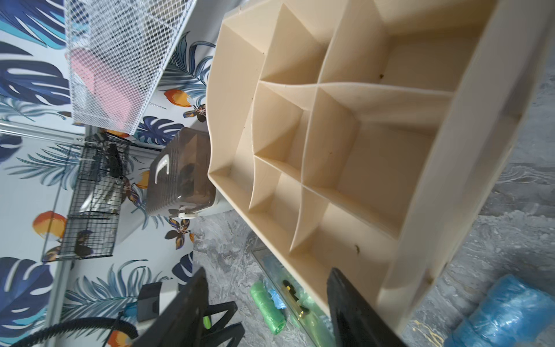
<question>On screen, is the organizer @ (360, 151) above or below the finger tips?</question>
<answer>above</answer>
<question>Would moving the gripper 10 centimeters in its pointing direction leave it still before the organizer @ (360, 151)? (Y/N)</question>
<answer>N</answer>
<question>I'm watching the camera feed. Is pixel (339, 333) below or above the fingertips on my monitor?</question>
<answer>below</answer>
